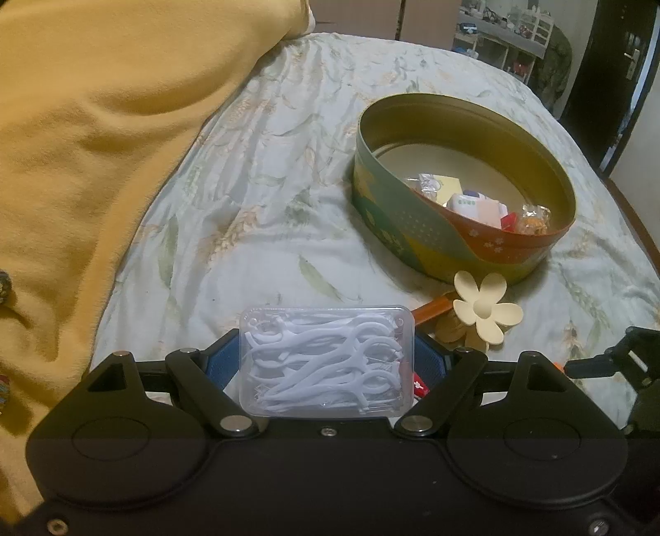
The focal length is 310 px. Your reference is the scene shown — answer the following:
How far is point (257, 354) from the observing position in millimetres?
122

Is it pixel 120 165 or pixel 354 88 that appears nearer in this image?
pixel 120 165

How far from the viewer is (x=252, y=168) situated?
0.377 meters

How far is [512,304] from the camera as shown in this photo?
256 millimetres

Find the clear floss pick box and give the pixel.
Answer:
(326, 359)

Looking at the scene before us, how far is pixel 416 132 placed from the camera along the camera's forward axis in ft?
1.471

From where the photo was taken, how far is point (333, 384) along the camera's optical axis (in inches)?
4.63

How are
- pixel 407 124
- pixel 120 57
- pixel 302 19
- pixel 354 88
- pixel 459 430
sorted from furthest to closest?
pixel 302 19 > pixel 354 88 > pixel 407 124 > pixel 120 57 > pixel 459 430

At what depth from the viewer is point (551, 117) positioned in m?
0.640

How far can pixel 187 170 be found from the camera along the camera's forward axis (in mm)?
368

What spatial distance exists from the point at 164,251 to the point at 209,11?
422mm

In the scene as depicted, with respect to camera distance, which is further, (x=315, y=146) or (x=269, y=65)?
(x=269, y=65)

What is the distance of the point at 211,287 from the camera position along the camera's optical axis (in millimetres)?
268

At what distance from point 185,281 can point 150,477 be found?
0.809ft

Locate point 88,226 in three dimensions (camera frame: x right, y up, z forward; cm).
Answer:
(-23.7, 3.3, 23.3)

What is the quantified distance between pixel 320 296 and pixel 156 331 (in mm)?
153

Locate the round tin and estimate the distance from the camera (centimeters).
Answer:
[413, 231], 28.7 centimeters

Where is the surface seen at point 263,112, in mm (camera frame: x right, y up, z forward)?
(-111, 246, 463)

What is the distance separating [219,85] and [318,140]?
0.213m
